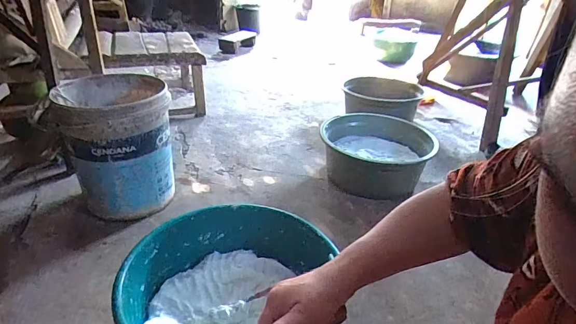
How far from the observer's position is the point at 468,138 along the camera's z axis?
1.751 meters

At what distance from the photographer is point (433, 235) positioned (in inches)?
16.60

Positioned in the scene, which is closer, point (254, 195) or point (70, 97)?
point (70, 97)

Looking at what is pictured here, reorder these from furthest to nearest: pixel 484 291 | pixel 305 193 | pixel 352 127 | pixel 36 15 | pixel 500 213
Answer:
pixel 352 127 > pixel 305 193 > pixel 36 15 > pixel 484 291 > pixel 500 213

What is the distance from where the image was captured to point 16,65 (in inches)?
52.00

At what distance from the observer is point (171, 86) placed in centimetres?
215.4

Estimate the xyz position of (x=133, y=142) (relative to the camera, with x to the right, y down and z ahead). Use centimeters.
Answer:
(-42.1, -5.5, 102.3)

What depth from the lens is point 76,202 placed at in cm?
113.3

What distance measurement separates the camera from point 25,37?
3.723ft

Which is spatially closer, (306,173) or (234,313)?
(234,313)

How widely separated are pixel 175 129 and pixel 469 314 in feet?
4.563

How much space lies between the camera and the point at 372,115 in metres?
1.555

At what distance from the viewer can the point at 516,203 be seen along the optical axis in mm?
332

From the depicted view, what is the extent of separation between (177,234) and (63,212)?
48.0 centimetres

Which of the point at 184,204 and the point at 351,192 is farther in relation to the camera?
the point at 351,192

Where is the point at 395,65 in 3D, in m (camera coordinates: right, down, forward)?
(0.800, -0.719, 2.785)

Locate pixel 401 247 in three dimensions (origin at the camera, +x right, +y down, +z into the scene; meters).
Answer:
(0.128, 0.096, 0.423)

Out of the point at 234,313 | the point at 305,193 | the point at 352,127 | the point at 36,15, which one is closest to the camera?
the point at 234,313

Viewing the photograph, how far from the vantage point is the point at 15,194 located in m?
1.247

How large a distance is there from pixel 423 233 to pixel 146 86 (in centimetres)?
106.6

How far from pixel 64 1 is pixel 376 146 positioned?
2129 mm

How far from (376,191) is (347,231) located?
0.237 meters

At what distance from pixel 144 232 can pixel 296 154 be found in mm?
711
